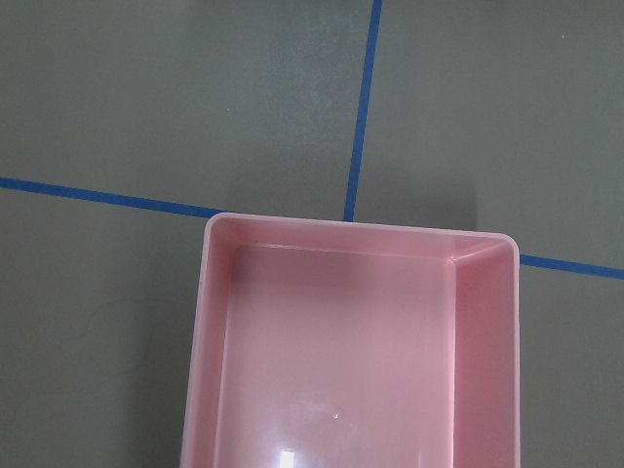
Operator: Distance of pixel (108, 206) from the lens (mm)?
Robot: 441 mm.
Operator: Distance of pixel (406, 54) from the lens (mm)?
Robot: 485 mm.
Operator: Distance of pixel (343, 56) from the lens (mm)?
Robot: 480 mm.
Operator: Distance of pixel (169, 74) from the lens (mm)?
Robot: 464 mm.
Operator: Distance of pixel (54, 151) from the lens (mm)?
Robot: 445 mm.
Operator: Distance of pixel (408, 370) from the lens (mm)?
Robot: 434 mm.
